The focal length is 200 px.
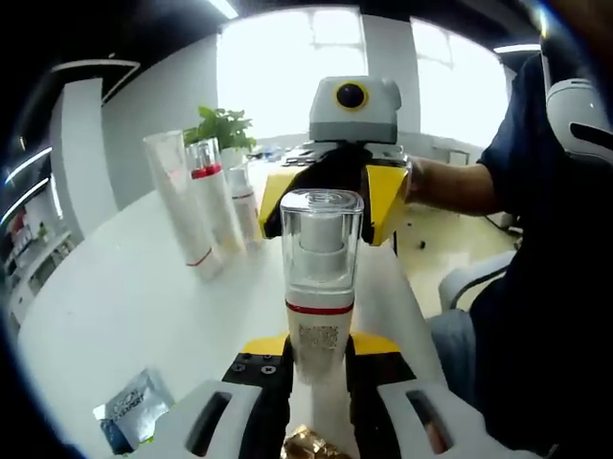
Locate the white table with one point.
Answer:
(115, 306)

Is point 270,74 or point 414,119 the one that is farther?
point 414,119

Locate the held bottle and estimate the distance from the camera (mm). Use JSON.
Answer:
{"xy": [320, 288], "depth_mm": 66}

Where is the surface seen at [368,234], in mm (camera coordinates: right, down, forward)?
(18, -2, 70)

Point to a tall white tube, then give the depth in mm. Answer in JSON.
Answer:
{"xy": [182, 206], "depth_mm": 180}

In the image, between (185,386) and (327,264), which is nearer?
(327,264)

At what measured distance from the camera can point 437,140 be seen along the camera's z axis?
1.756 meters

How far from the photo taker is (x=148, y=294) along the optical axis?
0.676ft

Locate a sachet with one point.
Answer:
[134, 411]

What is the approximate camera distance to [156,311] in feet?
0.597

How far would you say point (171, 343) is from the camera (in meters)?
0.148

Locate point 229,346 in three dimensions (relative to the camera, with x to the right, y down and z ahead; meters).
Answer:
(-0.078, 0.095, 0.154)

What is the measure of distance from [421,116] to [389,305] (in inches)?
98.03

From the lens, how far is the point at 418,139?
5.715 feet

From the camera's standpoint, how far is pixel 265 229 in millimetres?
79

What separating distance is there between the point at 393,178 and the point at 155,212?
720 millimetres

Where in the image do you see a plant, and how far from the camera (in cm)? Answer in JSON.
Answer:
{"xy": [225, 124], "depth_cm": 74.5}

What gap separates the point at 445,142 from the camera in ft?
5.770

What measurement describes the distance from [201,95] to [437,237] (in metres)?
2.936

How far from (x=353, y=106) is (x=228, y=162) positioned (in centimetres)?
82.4

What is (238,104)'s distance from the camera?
178.6cm

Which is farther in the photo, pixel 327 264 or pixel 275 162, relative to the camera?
pixel 275 162
